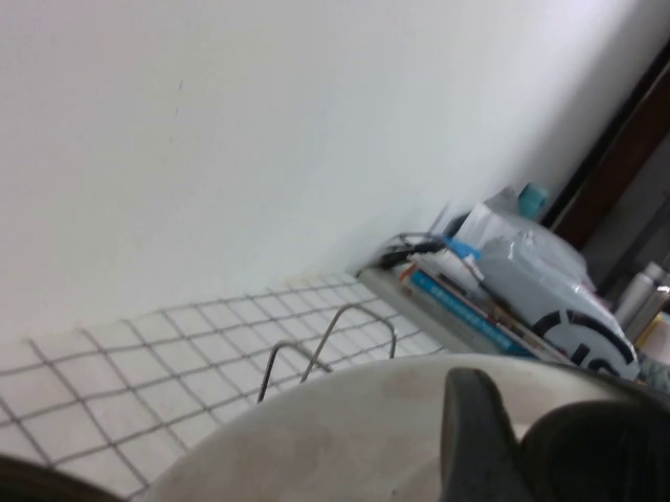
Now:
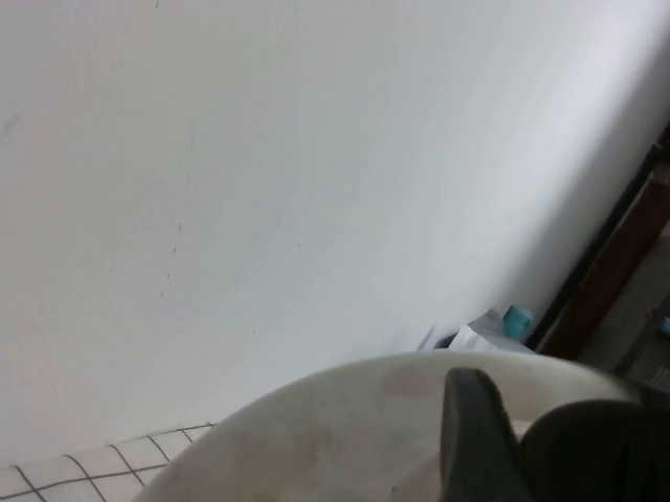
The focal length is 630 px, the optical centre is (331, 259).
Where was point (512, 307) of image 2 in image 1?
[528, 186]
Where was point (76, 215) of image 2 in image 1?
[60, 75]
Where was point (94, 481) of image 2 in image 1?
[110, 355]
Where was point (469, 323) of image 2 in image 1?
[484, 201]
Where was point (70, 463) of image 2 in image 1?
[84, 337]
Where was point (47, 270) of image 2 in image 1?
[35, 136]
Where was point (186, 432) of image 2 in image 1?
[202, 309]
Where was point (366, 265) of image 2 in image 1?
[378, 138]
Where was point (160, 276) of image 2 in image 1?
[158, 146]
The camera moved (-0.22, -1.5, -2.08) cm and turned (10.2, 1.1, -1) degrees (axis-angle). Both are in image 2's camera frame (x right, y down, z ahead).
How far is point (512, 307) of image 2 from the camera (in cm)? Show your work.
Same point in image 1: (528, 186)
Lens distortion: small
With the camera's turn undone = (528, 186) rotated by (-10.2, -1.1, 1) degrees = (514, 302)
Parallax in y = 302 − 307 = -5 px, too small to triangulate
Estimated depth ≈ 165.9 cm
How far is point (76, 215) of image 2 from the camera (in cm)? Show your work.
Same point in image 1: (60, 75)
Lens distortion: small
With the camera's turn undone = (60, 75) rotated by (-10.2, -1.1, 1) degrees = (58, 186)
Parallax in y = 186 − 215 = -29 px
Pixels from centre = 186 − 259 = -73 px
Depth = (focal length × move down − pixels from centre × move ahead) / parallax = (630 × (-1.5) − (-73) × (-2.08)) / (-29) = (-945 − 151.84) / (-29) = -1096.84 / (-29) = 37.8 cm
